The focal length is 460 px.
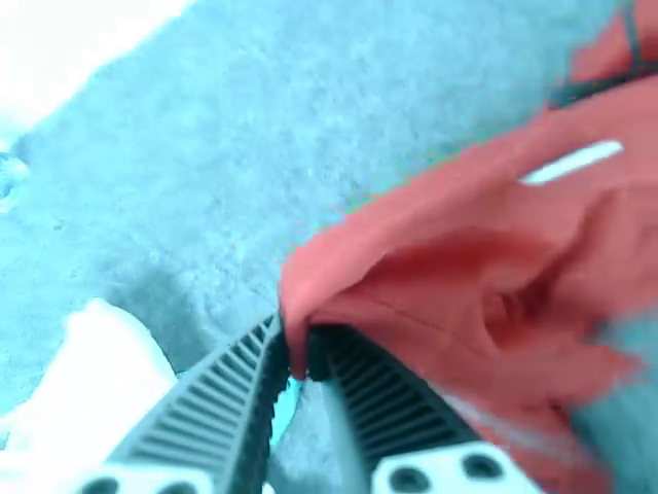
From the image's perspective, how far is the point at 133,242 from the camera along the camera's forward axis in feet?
1.258

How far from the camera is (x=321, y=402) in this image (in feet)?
0.976

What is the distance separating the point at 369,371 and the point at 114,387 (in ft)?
0.790

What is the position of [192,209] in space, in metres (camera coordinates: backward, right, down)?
(-0.372, -0.108, -0.031)

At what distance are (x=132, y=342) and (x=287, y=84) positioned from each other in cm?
22.8

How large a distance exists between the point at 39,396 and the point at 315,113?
288mm

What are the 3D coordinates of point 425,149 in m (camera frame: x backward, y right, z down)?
(-0.321, 0.068, -0.068)

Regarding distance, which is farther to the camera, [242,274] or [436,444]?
[242,274]

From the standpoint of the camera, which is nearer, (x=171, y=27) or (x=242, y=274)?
(x=242, y=274)

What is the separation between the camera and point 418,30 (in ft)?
1.155

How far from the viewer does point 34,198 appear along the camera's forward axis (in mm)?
439

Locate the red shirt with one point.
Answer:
(483, 268)

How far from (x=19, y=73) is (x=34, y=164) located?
0.083m

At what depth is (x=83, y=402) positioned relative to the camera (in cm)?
29.4

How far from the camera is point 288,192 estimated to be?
0.347 m

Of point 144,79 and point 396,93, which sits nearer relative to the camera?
point 396,93

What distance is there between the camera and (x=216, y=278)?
0.347 metres

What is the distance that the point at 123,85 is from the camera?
0.442 m
